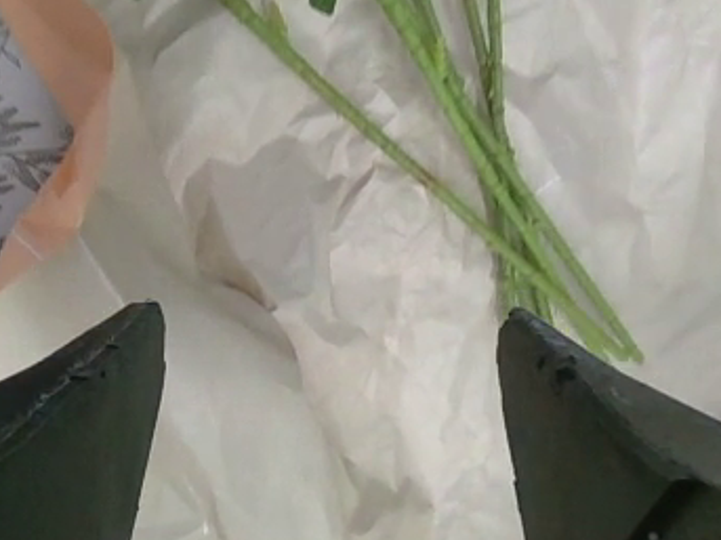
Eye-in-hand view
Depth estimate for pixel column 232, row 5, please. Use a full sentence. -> From the viewpoint of this photo, pixel column 232, row 5 is 256 millimetres away.
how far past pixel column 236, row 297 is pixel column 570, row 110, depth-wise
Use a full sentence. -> Relative to pixel column 236, row 297, pixel column 570, row 110 is further back by 47 millimetres.
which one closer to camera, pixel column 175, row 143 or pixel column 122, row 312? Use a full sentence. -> Of pixel column 175, row 143 and pixel column 122, row 312, the shallower in depth is pixel column 122, row 312.
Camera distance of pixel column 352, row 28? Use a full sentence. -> The distance between the lens and pixel column 352, row 28 is 284 millimetres.
